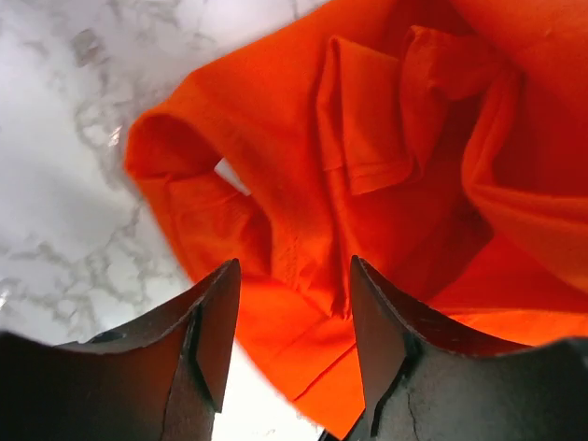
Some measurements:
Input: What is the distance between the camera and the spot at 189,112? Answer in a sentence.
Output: The camera sees the spot at 189,112 at a depth of 132mm.
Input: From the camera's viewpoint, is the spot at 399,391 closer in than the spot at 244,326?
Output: yes
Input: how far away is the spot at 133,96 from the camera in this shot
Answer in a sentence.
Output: Looking through the camera, the spot at 133,96 is about 145mm away.
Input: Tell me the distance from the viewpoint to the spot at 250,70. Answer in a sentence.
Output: In camera coordinates, the spot at 250,70 has a depth of 159mm.
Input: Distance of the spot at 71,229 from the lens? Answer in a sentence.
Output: In camera coordinates, the spot at 71,229 has a depth of 139mm.
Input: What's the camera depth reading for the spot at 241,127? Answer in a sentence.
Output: In this image, the depth of the spot at 241,127 is roughly 148mm.
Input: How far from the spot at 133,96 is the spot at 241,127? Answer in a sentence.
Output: The straight-line distance between the spot at 241,127 and the spot at 133,96 is 44mm.
